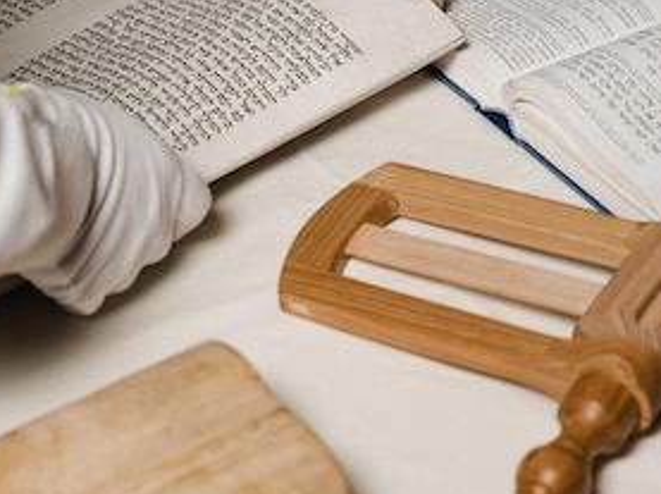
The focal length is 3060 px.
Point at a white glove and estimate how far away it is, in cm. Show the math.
Pixel: (110, 201)
Opposite edges: (94, 311), (110, 106)
Size in pixels = sqrt((110 - 94)^2 + (311 - 106)^2) = 206 px
Real size ≈ 9.2 cm
Distance from the camera = focal length * real size / size in pixels = 3060 * 9.2 / 206 = 136.7 cm
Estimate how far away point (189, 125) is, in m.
1.488
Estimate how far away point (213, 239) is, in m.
1.471
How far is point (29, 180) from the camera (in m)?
1.205
